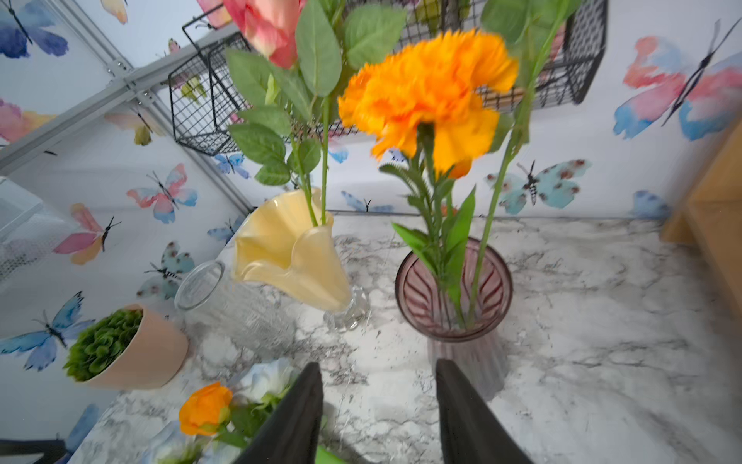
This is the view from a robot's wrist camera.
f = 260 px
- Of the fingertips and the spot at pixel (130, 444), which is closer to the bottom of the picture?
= the spot at pixel (130, 444)
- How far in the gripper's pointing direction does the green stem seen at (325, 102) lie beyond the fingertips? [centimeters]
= 18.1
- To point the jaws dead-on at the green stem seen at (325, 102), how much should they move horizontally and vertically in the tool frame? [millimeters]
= left: 42, up: 80
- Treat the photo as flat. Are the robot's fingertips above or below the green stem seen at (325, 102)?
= below
